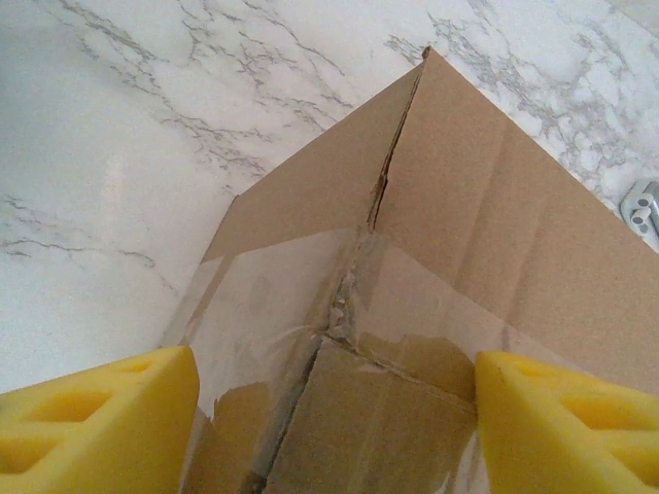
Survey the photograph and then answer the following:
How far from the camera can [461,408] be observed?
9.3 cm

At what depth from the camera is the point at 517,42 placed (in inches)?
14.49

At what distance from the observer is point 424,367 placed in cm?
8.6

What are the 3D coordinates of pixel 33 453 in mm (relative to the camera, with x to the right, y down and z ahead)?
(-44, 31, 59)

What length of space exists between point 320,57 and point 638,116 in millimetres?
411

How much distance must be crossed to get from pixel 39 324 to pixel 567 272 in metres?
0.21

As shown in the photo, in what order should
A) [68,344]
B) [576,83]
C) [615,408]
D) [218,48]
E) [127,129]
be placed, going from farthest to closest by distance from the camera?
[576,83], [218,48], [127,129], [68,344], [615,408]

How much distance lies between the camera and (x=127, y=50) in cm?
21.3

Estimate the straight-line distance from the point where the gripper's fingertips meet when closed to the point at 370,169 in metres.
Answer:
0.05

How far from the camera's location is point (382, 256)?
86 millimetres

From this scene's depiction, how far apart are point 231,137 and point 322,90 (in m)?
0.07

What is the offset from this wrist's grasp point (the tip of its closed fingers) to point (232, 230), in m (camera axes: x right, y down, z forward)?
(-0.047, -0.037, 0.100)

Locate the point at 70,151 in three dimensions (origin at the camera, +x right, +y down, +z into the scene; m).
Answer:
(-0.127, -0.046, 0.196)

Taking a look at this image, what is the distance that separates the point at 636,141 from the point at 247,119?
452 millimetres

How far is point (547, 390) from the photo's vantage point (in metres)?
0.07

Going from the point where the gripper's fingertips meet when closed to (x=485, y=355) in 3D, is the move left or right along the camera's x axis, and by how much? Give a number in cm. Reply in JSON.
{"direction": "right", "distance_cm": 3.3}

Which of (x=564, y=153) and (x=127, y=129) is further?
(x=564, y=153)

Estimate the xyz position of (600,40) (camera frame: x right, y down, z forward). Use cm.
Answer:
(29.8, -22.3, 43.6)

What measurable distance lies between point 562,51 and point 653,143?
0.18 m

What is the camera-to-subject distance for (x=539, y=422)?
6.4 centimetres

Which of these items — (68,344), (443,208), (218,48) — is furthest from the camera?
(218,48)

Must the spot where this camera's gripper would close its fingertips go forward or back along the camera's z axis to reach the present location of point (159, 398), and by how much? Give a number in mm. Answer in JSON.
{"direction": "back", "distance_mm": 18}

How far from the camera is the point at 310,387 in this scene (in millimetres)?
74

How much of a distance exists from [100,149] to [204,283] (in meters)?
0.09

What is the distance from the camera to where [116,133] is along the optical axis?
207 mm

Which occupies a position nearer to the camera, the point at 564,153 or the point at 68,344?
the point at 68,344

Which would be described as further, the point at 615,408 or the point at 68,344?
the point at 68,344
